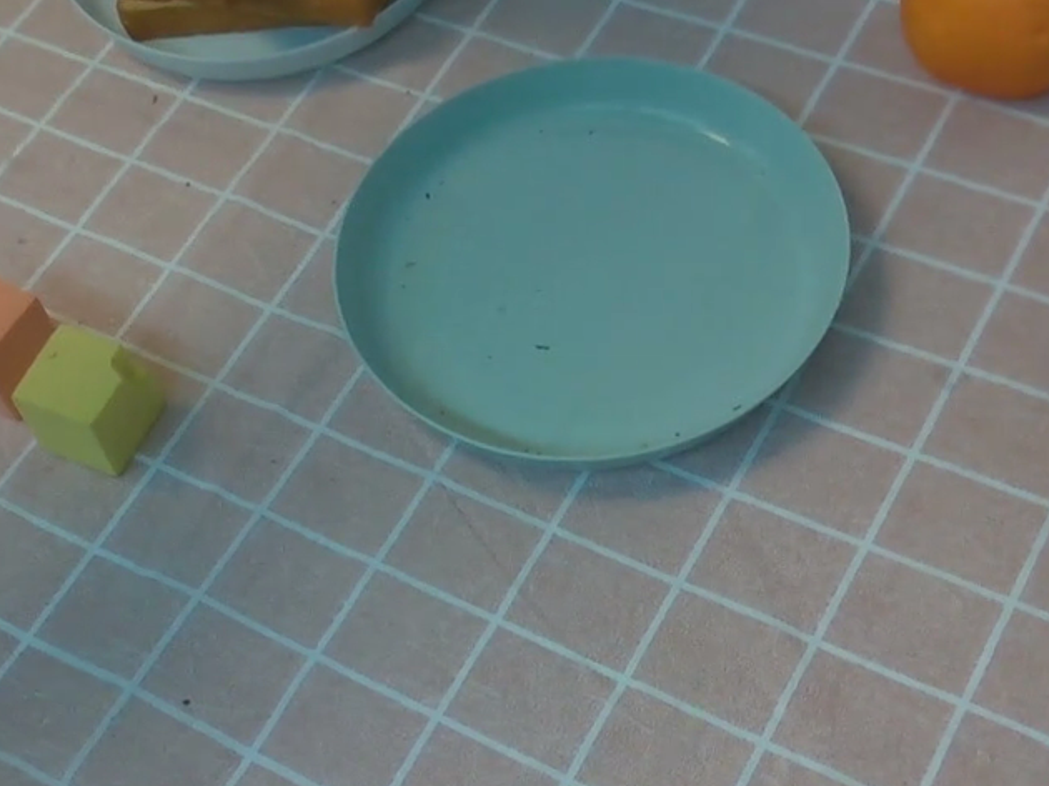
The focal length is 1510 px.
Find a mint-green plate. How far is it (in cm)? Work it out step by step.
Location: (596, 247)
Opposite edges: (337, 263), (846, 263)
Size in the image = 846 - 337 = 509 px
Physical size ≈ 18.8 cm
Distance from the camera = focal length · physical size / size in the image = 1510 · 18.8 / 509 = 55.8 cm
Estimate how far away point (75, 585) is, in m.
0.543
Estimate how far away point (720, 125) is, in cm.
59.5
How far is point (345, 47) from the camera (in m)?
0.644
